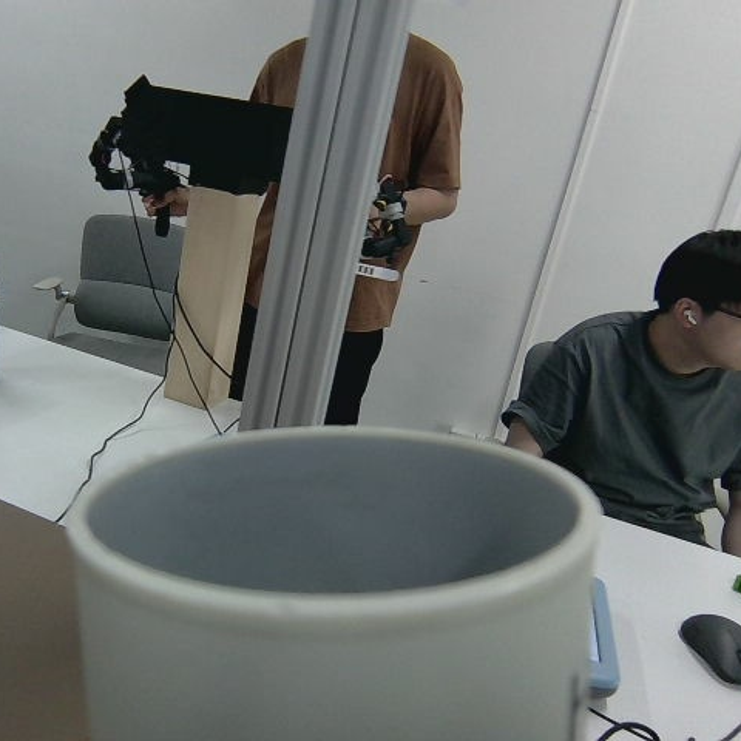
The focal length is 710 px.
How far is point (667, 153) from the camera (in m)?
2.055
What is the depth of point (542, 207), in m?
2.213
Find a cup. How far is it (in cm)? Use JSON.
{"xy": [306, 582], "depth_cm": 17.9}
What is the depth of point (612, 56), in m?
2.043
